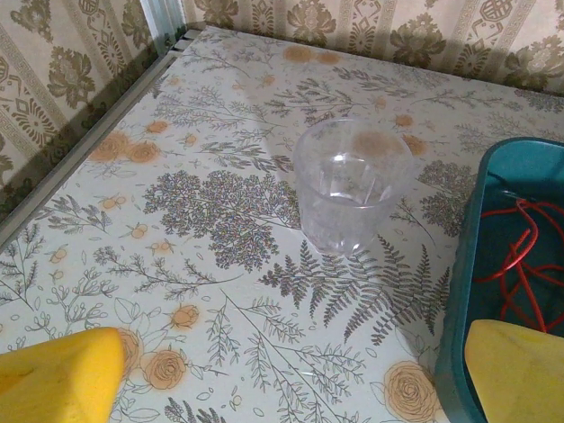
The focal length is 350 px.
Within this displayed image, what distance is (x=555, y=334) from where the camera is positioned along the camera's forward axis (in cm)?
25.8

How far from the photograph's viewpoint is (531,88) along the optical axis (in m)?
0.433

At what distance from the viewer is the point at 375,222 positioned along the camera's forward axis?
25.5 cm

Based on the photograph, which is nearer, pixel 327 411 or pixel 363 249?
pixel 327 411

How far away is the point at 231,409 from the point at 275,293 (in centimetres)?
8.7

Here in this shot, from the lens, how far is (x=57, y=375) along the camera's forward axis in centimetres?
7.0

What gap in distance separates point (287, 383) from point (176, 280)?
0.120 metres

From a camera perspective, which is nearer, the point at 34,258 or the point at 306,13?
the point at 34,258

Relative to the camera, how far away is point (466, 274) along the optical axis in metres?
0.217

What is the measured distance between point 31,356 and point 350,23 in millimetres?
488

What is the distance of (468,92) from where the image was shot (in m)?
0.419

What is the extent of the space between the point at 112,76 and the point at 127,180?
21.2 cm

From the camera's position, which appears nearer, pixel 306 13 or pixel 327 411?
pixel 327 411

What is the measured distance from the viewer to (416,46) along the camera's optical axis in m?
0.445

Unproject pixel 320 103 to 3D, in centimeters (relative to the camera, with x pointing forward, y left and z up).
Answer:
(41.0, -4.5, 12.7)

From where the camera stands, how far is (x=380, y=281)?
0.939 ft

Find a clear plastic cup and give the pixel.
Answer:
(352, 182)

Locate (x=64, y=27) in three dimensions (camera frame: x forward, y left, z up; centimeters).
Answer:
(39.2, 24.3, 20.5)
